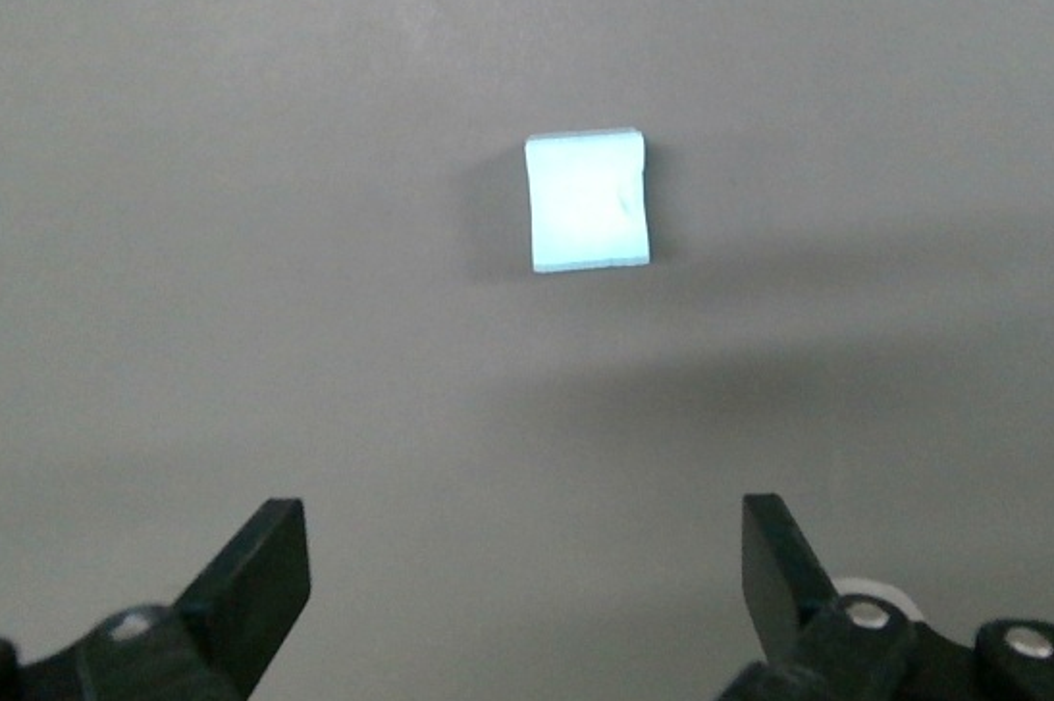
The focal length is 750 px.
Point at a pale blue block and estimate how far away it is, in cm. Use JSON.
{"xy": [588, 197], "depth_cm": 35.8}
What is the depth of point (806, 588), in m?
0.115
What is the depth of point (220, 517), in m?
0.452
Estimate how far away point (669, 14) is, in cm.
39.4
